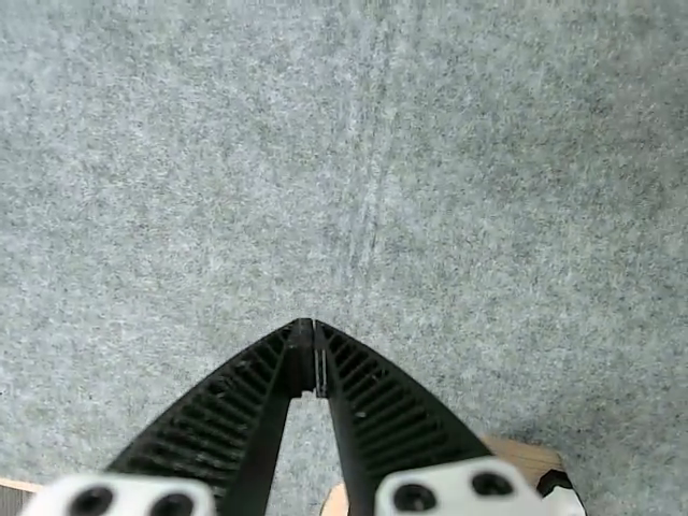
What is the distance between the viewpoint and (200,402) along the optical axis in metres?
0.097

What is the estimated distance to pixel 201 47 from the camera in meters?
0.215

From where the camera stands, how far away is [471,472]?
0.075m

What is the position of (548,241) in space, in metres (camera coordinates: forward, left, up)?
(0.221, -0.098, 0.006)

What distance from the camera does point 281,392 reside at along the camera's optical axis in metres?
0.111

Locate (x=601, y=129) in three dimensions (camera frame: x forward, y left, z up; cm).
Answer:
(20.8, -11.4, 5.3)

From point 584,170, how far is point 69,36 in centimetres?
23.5

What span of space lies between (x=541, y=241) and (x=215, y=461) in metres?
0.186

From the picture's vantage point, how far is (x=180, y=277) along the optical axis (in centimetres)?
24.5

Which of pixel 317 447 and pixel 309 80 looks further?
pixel 317 447

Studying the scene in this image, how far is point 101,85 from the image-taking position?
0.731 ft

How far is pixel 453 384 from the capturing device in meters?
0.244

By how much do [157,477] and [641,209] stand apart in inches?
8.64

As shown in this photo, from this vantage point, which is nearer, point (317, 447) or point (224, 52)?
point (224, 52)

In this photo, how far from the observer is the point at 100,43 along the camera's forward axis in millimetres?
218

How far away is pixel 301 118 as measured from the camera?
0.719 ft

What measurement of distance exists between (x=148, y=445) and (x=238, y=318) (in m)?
0.165

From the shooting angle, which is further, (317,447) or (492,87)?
(317,447)

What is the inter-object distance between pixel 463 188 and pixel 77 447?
25.6 centimetres

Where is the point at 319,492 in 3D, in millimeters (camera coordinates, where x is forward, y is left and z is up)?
(274, 7, -134)

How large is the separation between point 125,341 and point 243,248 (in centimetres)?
8.5
